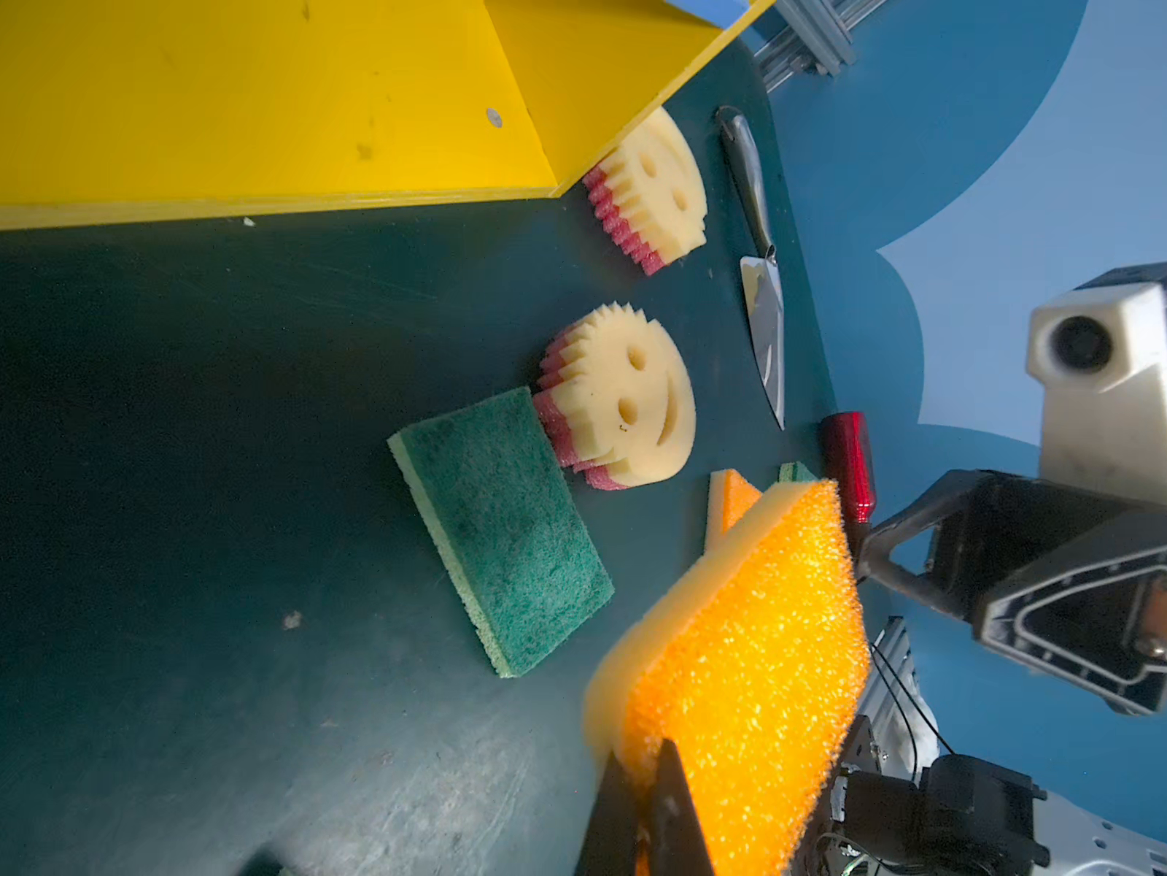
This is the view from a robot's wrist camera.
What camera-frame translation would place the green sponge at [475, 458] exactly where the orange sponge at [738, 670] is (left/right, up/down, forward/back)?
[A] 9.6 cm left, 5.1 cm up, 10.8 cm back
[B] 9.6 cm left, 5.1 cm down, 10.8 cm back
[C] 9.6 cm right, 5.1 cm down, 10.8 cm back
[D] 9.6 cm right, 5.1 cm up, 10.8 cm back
[C] 9.6 cm right, 5.1 cm down, 10.8 cm back
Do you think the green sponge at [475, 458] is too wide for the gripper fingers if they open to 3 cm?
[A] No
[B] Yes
[B] Yes
